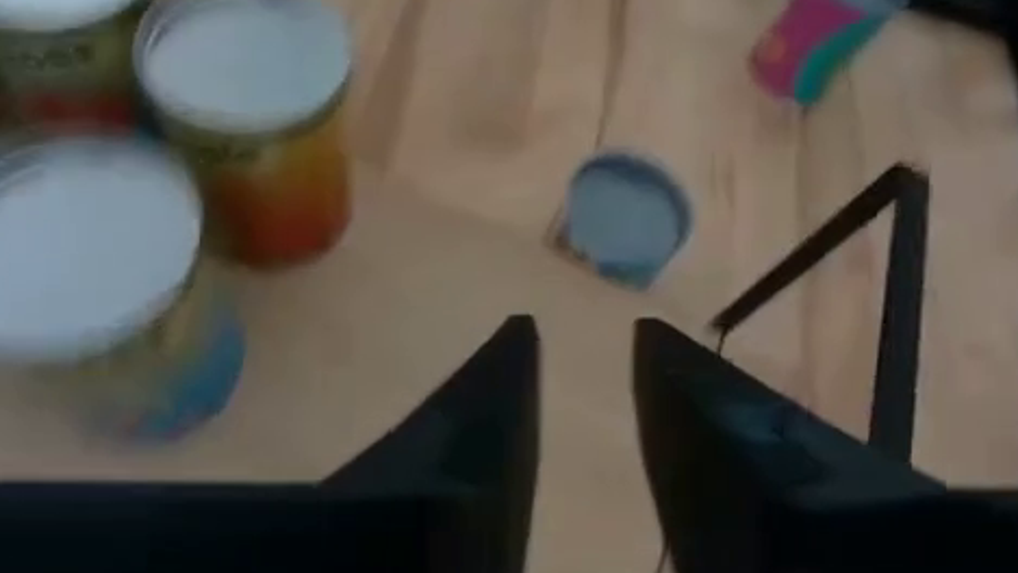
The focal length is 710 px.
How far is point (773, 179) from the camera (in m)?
0.454
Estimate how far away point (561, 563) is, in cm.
26.7
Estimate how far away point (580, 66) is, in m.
0.463
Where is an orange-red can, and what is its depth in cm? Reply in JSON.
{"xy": [242, 51], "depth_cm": 23.0}
